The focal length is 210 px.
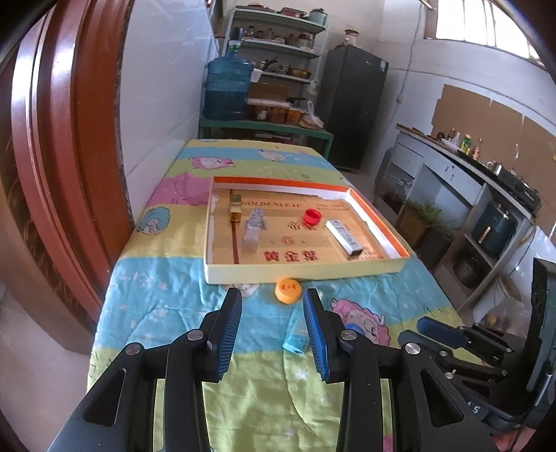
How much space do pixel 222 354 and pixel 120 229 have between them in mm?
270

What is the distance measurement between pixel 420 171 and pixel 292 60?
188.9 cm

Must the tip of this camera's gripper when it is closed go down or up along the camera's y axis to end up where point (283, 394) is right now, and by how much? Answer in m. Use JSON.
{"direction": "down", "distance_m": 0.104}

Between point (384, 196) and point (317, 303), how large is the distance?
183.2cm

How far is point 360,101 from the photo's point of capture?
1841mm

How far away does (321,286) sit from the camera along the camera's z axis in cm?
25.7

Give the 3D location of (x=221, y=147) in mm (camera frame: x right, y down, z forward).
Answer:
(-175, -302, 652)

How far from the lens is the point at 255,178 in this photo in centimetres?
40.3

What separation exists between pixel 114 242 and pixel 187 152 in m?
0.43

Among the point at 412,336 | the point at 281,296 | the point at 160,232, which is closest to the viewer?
the point at 412,336

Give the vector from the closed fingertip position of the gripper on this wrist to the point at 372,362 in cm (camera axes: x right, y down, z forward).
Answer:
(3.5, 0.9, -7.0)

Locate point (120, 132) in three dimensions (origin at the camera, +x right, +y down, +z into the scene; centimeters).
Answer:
(-20.6, -14.2, 20.7)

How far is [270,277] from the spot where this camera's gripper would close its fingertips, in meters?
0.11

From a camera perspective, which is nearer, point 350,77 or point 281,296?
point 281,296

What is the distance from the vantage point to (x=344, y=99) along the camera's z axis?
1815 millimetres

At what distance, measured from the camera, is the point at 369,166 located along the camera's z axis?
7.691ft

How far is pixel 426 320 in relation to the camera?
0.16 meters

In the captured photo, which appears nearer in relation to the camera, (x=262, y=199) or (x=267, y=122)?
(x=262, y=199)

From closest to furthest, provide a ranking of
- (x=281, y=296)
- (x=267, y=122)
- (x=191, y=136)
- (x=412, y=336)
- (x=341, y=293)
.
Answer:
(x=412, y=336)
(x=281, y=296)
(x=341, y=293)
(x=191, y=136)
(x=267, y=122)

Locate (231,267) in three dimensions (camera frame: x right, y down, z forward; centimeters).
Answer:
(-4.4, 3.0, 22.1)

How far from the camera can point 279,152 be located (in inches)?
27.00

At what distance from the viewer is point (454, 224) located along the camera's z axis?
1105mm

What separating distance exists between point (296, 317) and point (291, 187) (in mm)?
283

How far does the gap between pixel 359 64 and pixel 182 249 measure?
243.9cm

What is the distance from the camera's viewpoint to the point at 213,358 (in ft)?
0.23

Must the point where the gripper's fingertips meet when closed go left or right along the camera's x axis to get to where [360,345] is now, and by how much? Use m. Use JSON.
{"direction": "right", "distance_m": 0.033}
